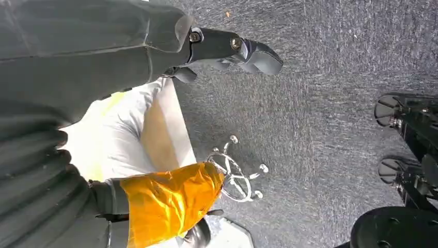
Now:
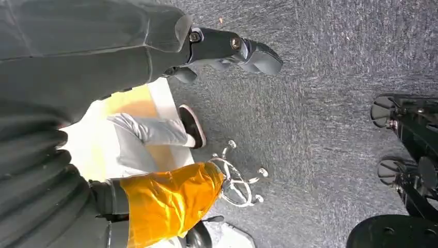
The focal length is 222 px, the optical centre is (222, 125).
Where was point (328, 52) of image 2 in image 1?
[335, 50]
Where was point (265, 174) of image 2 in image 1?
[266, 170]
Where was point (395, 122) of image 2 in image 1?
[399, 120]
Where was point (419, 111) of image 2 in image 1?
[423, 111]
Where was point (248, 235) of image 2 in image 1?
[246, 231]
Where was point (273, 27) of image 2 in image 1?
[280, 23]
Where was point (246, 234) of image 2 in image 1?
[244, 229]
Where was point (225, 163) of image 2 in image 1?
[226, 158]
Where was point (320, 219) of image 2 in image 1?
[318, 216]
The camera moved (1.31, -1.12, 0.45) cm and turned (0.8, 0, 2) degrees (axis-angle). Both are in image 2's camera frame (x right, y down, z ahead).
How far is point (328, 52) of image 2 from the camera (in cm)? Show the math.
Same point in image 1: (335, 50)
Lens distortion: small
Corrected for the turn = (335, 50) rotated by (-0.8, 0, -2) degrees = (332, 50)
Parallax in x = 332 - 328 = 4 px, too small to triangulate
Estimated depth: about 68.2 cm
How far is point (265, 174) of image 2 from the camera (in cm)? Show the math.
Same point in image 1: (266, 170)
Lens distortion: small
Corrected for the turn = (266, 170) rotated by (-0.8, 0, -2) degrees = (268, 172)
Parallax in x = 268 - 265 = 3 px, too small to triangulate
Estimated depth: about 118.7 cm
